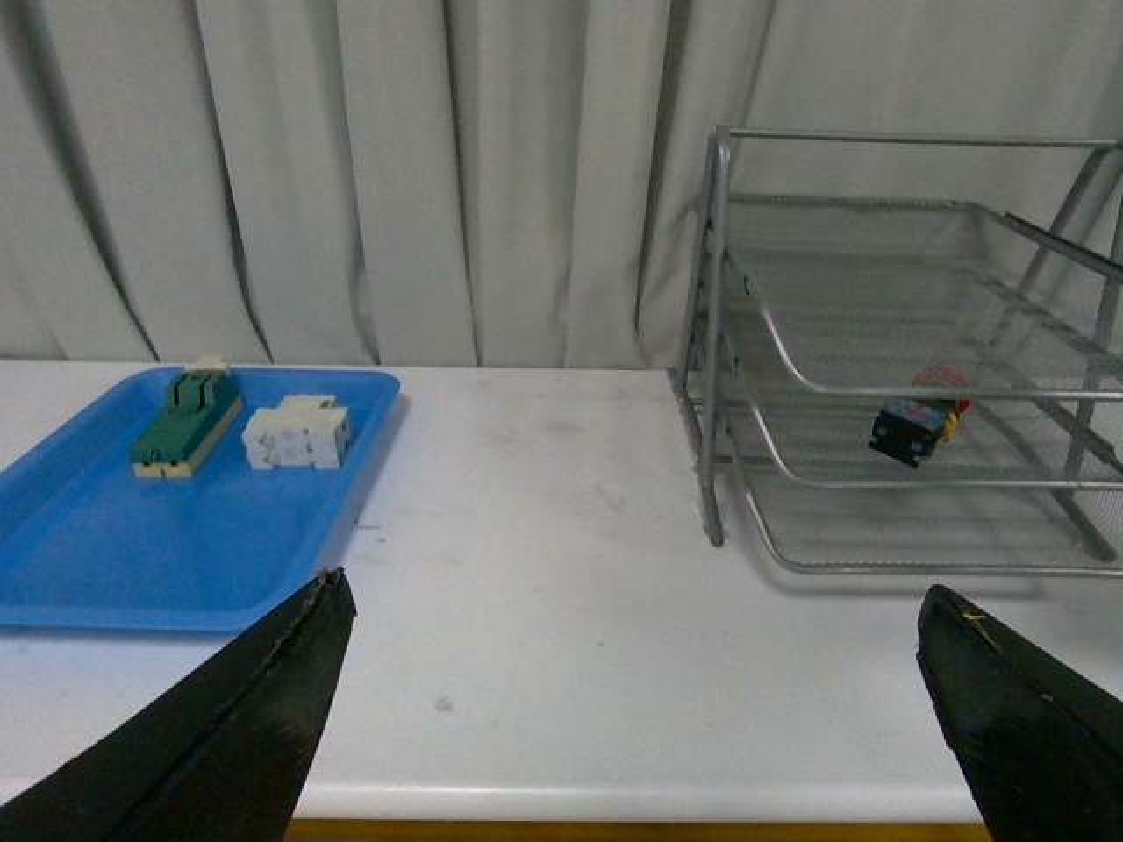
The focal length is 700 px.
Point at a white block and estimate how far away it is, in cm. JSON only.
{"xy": [300, 435], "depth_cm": 56.6}
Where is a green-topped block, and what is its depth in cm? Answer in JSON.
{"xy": [185, 421], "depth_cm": 58.5}
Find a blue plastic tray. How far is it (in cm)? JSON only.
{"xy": [106, 551], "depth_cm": 49.6}
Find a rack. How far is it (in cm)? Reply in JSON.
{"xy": [711, 334], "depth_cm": 51.1}
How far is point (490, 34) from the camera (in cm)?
56.3
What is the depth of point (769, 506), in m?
0.550
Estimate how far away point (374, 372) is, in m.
0.680
